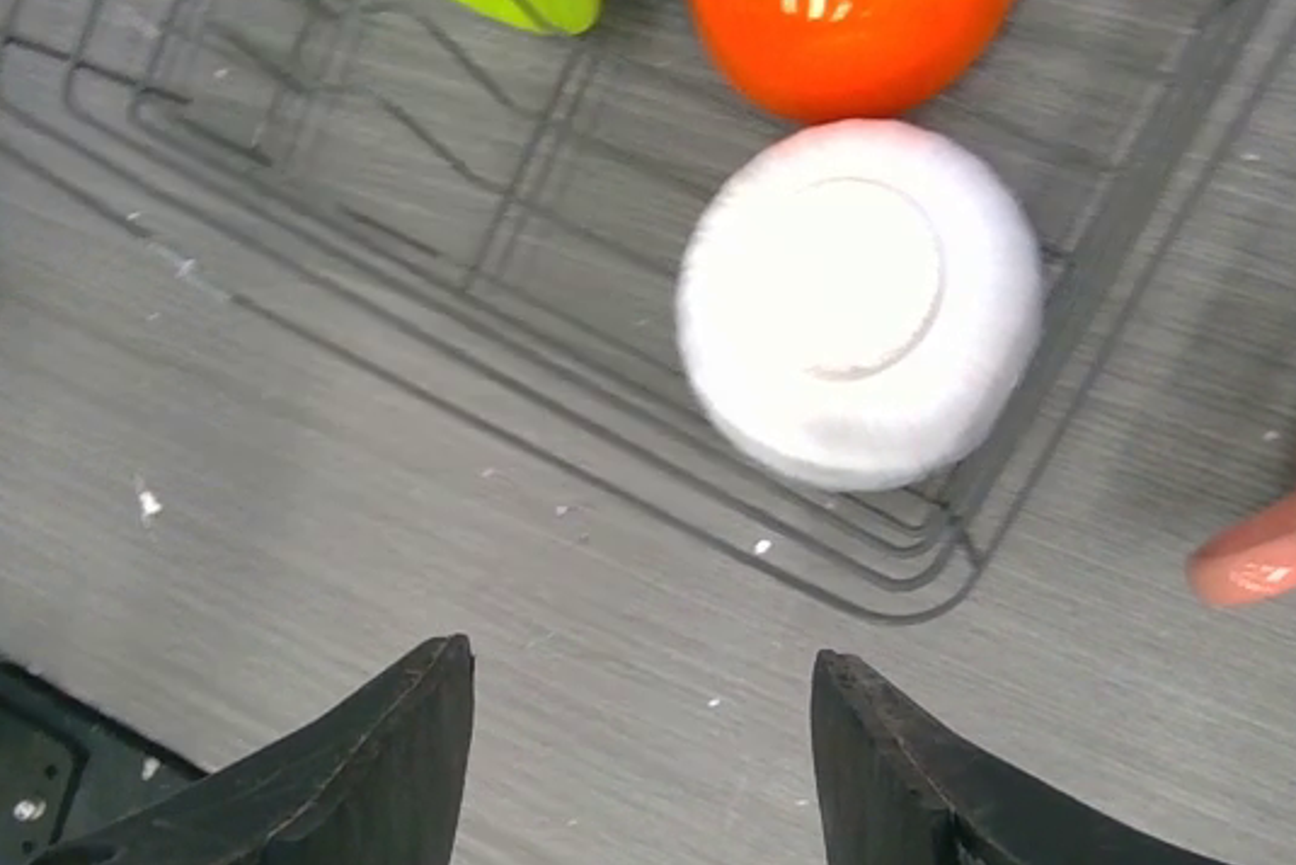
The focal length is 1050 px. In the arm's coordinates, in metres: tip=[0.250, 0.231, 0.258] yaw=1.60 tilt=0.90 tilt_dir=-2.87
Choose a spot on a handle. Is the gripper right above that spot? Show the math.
Handle: at (1294, 543)
Going straight down, the gripper lands at: (845, 581)
Offset right in the picture ≈ 0.127 m
Offset up in the picture ≈ 0.016 m
Picture right, in the arm's axes = (cos(yaw), sin(yaw)) = (cos(1.60), sin(1.60)) = (-0.029, 1.000)
Picture up, in the arm's axes = (-sin(yaw), cos(yaw)) = (-1.000, -0.029)
Move = offset right × picture right + offset up × picture up = 0.127 × (-0.029, 1.000) + 0.016 × (-1.000, -0.029) = (-0.020, 0.127) m
Target = tip + move = (0.250, 0.231) + (-0.020, 0.127) = (0.230, 0.358) m
Length of the move = √((-0.020)² + 0.127²) = 0.129 m
Lined up (within 0.02 m)? 0.129 ≥ 0.02, so no
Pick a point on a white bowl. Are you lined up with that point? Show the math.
White bowl: at (858, 279)
Going straight down, the gripper lands at: (845, 581)
Offset right in the picture ≈ 0.016 m
Offset up in the picture ≈ 0.088 m
Picture right, in the arm's axes = (cos(yaw), sin(yaw)) = (cos(1.60), sin(1.60)) = (-0.029, 1.000)
Picture up, in the arm's axes = (-sin(yaw), cos(yaw)) = (-1.000, -0.029)
Move = offset right × picture right + offset up × picture up = 0.016 × (-0.029, 1.000) + 0.088 × (-1.000, -0.029) = (-0.088, 0.013) m
Target = tip + move = (0.250, 0.231) + (-0.088, 0.013) = (0.162, 0.244) m
Length of the move = √((-0.088)² + 0.013²) = 0.089 m
Lined up (within 0.02 m)? 0.089 ≥ 0.02, so no
